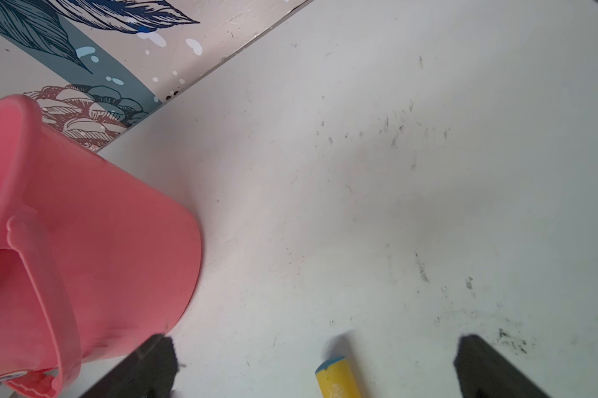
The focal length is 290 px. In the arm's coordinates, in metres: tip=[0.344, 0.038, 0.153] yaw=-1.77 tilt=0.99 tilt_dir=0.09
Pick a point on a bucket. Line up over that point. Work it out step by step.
Bucket: pixel (52, 255)
Spot straight below the gripper: (396, 344)
Offset right in the image ≈ -0.176 m
Offset up in the image ≈ 0.044 m
Image right, in the arm's axes = (cos(yaw), sin(yaw)) = (cos(-1.77), sin(-1.77)) = (-0.198, -0.980)
Image up, in the arm's axes = (-sin(yaw), cos(yaw)) = (0.980, -0.198)
Move = offset right · image right + offset up · image up = -0.176 · (-0.198, -0.980) + 0.044 · (0.980, -0.198) = (0.078, 0.164) m
New position = tip + move = (0.344, 0.038) + (0.078, 0.164) = (0.422, 0.202) m
Length of the move = √(0.078² + 0.164²) = 0.182 m
Lined up before the move (within 0.02 m)? 0.182 ≥ 0.02, so no
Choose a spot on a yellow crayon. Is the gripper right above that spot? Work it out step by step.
Yellow crayon: pixel (335, 378)
Spot straight below the gripper: (396, 344)
Offset right in the image ≈ -0.041 m
Offset up in the image ≈ -0.020 m
Image right, in the arm's axes = (cos(yaw), sin(yaw)) = (cos(-1.77), sin(-1.77)) = (-0.198, -0.980)
Image up, in the arm's axes = (-sin(yaw), cos(yaw)) = (0.980, -0.198)
Move = offset right · image right + offset up · image up = -0.041 · (-0.198, -0.980) + (-0.020) · (0.980, -0.198) = (-0.011, 0.044) m
New position = tip + move = (0.344, 0.038) + (-0.011, 0.044) = (0.333, 0.082) m
Length of the move = √((-0.011)² + 0.044²) = 0.045 m
Lined up (within 0.02 m)? 0.045 ≥ 0.02, so no
